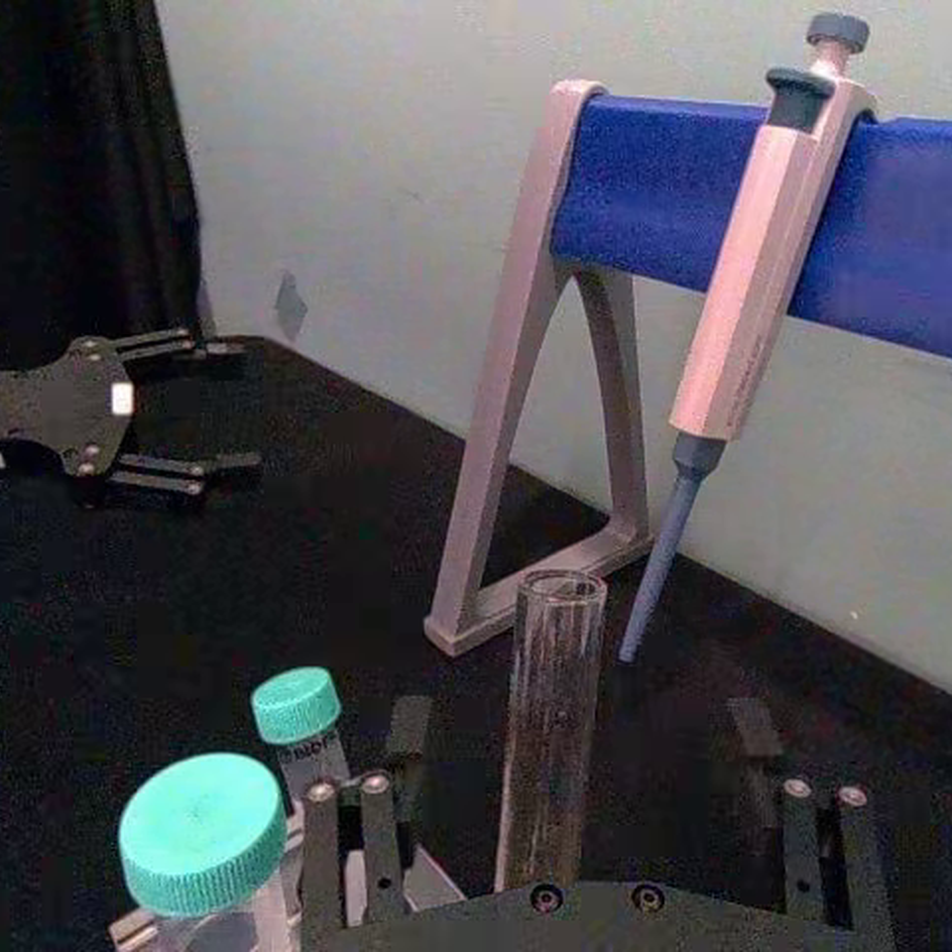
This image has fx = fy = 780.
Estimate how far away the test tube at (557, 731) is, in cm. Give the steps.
Physical span ~ 1.7 cm
Endpoints: (508, 728), (591, 734)
Span in pixels = sqrt((591 - 508)**2 + (734 - 728)**2) = 83 px
Distance = focal length * physical span / span in pixels = 780 * 1.7 / 83 = 16.0 cm
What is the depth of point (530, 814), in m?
0.16
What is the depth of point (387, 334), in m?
0.69
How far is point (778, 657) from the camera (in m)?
0.42
